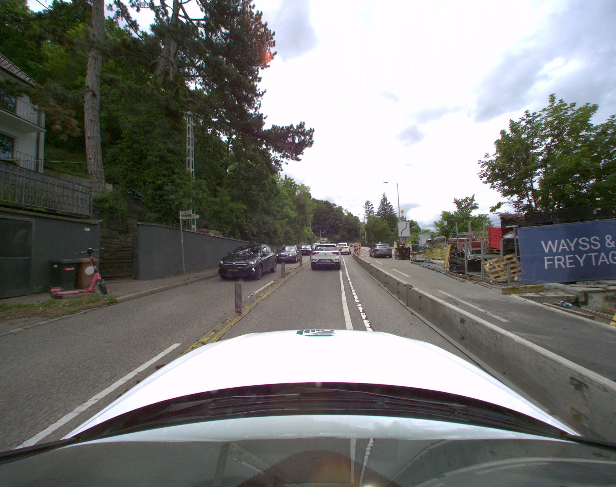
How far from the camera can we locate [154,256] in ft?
30.1

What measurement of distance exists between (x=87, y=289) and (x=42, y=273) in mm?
1881

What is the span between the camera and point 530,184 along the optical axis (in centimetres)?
1227

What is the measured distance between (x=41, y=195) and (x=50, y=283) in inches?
99.6

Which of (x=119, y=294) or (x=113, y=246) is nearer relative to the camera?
(x=119, y=294)

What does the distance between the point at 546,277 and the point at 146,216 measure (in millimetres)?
17900

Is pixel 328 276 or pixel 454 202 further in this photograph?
pixel 454 202

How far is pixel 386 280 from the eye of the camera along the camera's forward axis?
774 centimetres

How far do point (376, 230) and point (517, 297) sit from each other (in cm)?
5450

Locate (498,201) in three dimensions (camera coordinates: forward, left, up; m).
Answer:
(15.03, -12.17, 2.62)

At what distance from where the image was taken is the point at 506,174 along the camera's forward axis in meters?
12.9

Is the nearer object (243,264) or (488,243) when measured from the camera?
(243,264)

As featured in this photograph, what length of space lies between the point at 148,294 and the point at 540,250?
12.1 metres

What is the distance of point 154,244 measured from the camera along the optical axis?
929cm

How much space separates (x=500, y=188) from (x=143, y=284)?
1842 centimetres

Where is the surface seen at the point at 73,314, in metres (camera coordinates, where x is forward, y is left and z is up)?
(4.97, 5.15, -1.53)

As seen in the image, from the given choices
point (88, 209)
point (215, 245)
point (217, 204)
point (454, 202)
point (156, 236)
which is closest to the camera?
point (88, 209)

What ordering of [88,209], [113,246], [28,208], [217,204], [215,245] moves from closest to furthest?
[28,208]
[88,209]
[113,246]
[215,245]
[217,204]

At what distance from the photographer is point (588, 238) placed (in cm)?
705

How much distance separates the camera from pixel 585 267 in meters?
7.07

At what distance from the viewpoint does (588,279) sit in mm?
7119

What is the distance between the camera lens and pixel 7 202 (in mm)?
5961

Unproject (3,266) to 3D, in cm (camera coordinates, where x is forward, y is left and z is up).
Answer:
(576, 771, -61)
